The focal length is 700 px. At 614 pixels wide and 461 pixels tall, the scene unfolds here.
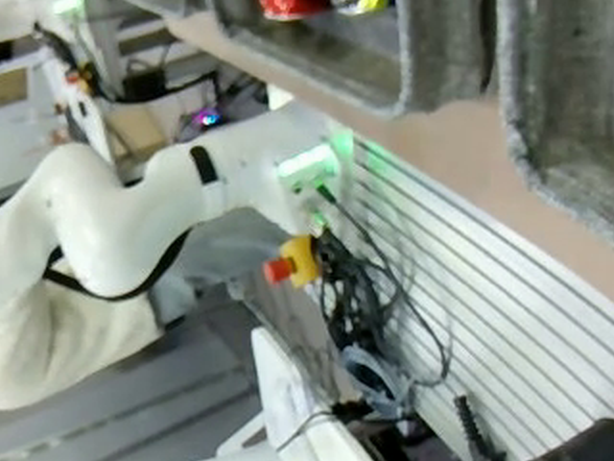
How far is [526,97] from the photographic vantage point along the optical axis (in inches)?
12.11

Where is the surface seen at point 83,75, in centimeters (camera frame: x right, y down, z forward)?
(-77.7, -56.8, 237.6)

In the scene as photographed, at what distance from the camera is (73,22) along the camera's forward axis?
2164 millimetres

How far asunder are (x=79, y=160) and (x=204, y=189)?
0.170 meters

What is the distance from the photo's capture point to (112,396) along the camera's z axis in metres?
3.824

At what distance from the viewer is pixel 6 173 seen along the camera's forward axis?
4792 mm

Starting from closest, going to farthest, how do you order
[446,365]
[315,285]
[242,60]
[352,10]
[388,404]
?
[352,10] < [242,60] < [446,365] < [388,404] < [315,285]

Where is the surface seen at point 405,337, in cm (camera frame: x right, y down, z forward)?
(14.1, 14.6, 97.3)

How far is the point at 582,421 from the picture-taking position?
0.666 meters

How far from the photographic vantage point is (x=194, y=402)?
3.877 metres

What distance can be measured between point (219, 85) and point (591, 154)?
253.7 centimetres

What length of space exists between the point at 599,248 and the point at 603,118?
9.3 cm

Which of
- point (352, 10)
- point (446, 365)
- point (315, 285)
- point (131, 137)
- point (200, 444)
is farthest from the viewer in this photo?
point (200, 444)

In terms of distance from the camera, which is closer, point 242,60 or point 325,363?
point 242,60

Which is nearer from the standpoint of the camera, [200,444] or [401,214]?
[401,214]

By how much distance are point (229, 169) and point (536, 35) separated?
2.201ft

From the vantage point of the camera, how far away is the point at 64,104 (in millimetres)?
2787

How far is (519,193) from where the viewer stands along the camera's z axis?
1.478 ft

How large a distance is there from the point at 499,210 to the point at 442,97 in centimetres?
10.8

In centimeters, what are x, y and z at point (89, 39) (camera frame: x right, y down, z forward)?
(-68.7, -64.1, 216.1)

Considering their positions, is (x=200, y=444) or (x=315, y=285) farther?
(x=200, y=444)

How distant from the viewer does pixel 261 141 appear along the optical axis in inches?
37.81

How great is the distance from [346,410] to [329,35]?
28.59 inches
